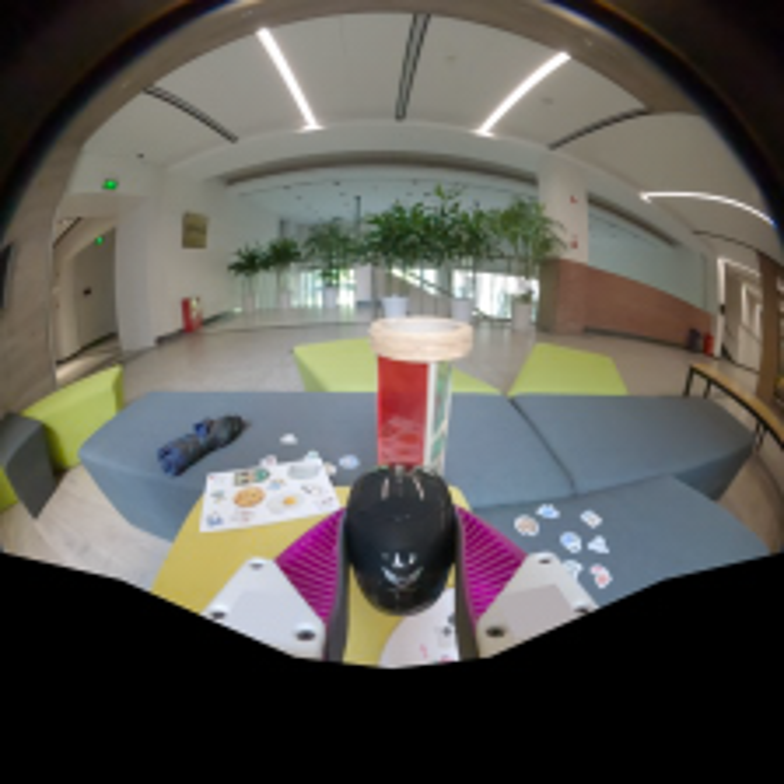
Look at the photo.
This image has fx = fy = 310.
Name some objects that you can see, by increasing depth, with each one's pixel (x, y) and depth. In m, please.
- red cylindrical container: [414, 355], 0.271 m
- small sticker: [600, 575], 0.292 m
- small sticker: [572, 568], 0.320 m
- small sticker: [596, 544], 0.349 m
- small sticker: [568, 540], 0.372 m
- small sticker: [526, 523], 0.425 m
- yellow-green ottoman: [341, 365], 1.162 m
- yellow-green ottoman: [547, 369], 1.179 m
- green potted plant: [530, 236], 3.717 m
- framed wall picture: [194, 225], 4.090 m
- green potted plant: [246, 264], 5.501 m
- green potted plant: [327, 246], 5.531 m
- green potted plant: [281, 253], 5.545 m

